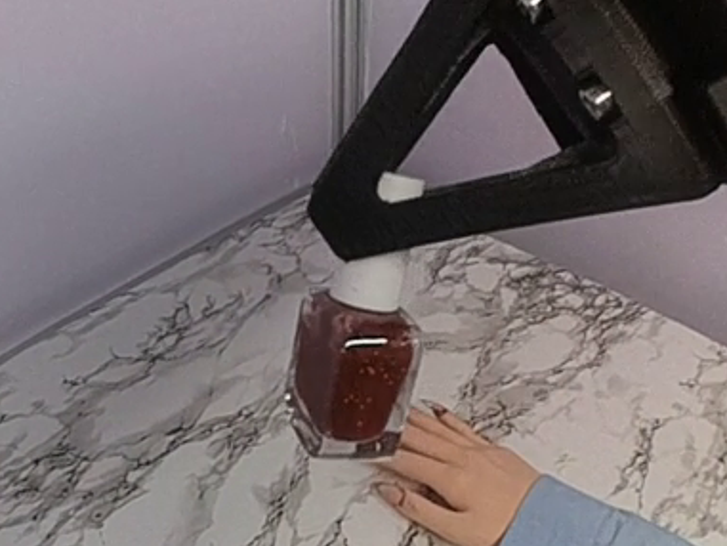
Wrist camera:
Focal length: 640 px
Report the depth value at the red polish bottle at column 352, row 375.
=> 0.135 meters
which is nearer, the spot at column 10, row 315 or the spot at column 394, row 365
=> the spot at column 394, row 365
Please tell me whether the spot at column 315, row 149 or the spot at column 290, row 241 is farther from the camera.
=> the spot at column 315, row 149
